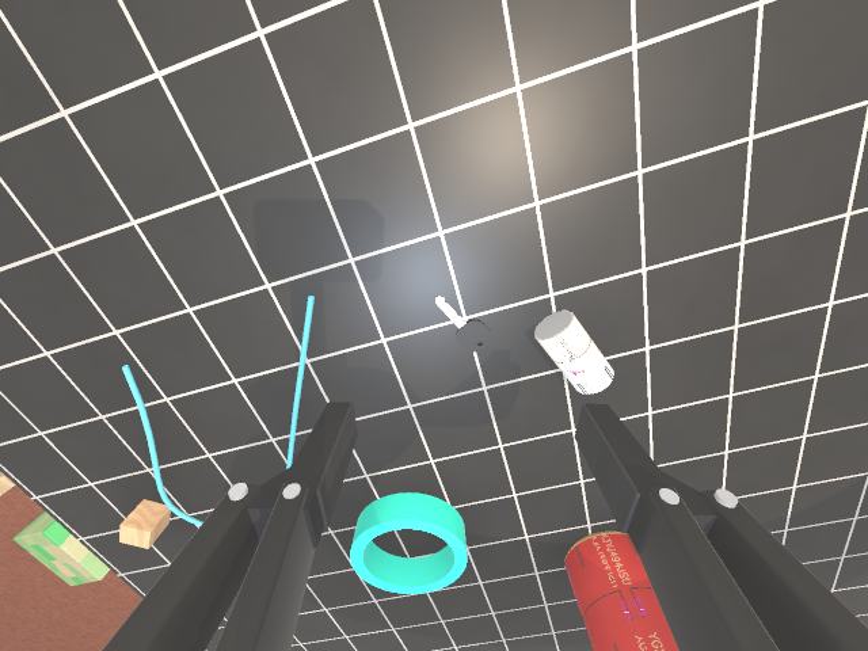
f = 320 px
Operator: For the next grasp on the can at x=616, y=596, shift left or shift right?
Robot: Pretty sure it's right.
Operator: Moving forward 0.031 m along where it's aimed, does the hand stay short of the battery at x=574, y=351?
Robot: yep
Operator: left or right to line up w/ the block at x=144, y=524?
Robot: Left for the block at x=144, y=524.
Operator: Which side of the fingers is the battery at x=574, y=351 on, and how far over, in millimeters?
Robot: 67 mm right.
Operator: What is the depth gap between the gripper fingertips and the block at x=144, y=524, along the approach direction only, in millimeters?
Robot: Something like 60 mm.
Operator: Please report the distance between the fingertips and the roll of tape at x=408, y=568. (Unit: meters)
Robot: 0.251 m in a straight line.
